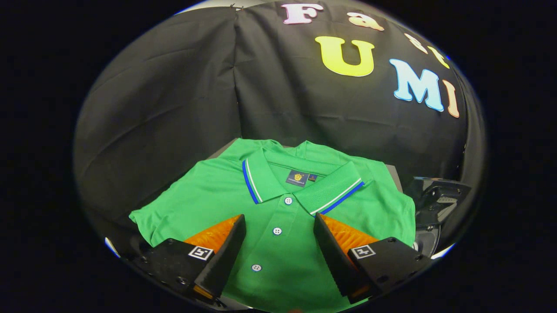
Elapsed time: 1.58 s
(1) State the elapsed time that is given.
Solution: 1.58 s
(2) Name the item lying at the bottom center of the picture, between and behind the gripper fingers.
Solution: a green polo shirt
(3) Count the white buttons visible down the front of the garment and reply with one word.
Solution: Three
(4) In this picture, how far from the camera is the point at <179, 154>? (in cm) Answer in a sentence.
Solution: The camera is separated from the point at <179, 154> by 54.8 cm.
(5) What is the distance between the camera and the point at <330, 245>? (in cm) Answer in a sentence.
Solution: The point at <330, 245> appears at a camera distance of 8.5 cm.
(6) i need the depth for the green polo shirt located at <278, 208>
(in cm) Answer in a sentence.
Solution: The green polo shirt located at <278, 208> has a depth from the camera of 15.7 cm.
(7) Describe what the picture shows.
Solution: A fisheye view shows a green collared shirt lying on black fabric, with colorful letters at the upper right and two black and orange gripper fingers in front.
